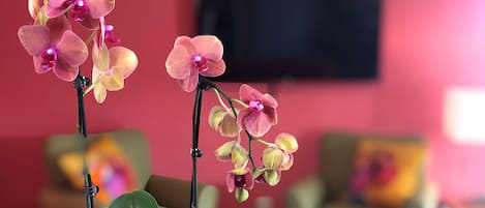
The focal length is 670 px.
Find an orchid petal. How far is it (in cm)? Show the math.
Location: (72, 49)
Endpoints: (63, 34), (81, 63)
Size in pixels = √((81 - 63)² + (63 - 34)²) = 34 px
Physical size ≈ 4.1 cm
Depth = focal length × physical size / size in pixels = 670 × 4.1 / 34 = 80.8 cm
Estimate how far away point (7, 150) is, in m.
1.11
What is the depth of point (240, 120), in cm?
85.0
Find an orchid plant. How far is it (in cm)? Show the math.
Location: (232, 116)
Endpoints: (182, 37), (275, 184)
Size in pixels = √((275 - 182)² + (184 - 37)²) = 174 px
Physical size ≈ 22.2 cm
Depth = focal length × physical size / size in pixels = 670 × 22.2 / 174 = 85.5 cm
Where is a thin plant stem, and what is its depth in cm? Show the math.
Location: (228, 109)
Endpoints: (213, 87), (240, 142)
Size in pixels = √((240 - 213)² + (142 - 87)²) = 61 px
Physical size ≈ 8.0 cm
Depth = focal length × physical size / size in pixels = 670 × 8.0 / 61 = 87.9 cm
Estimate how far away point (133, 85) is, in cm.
113.2
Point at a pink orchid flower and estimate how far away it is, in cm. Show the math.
Location: (54, 48)
Endpoints: (22, 26), (79, 65)
Size in pixels = √((79 - 22)² + (65 - 26)²) = 69 px
Physical size ≈ 8.4 cm
Depth = focal length × physical size / size in pixels = 670 × 8.4 / 69 = 81.6 cm
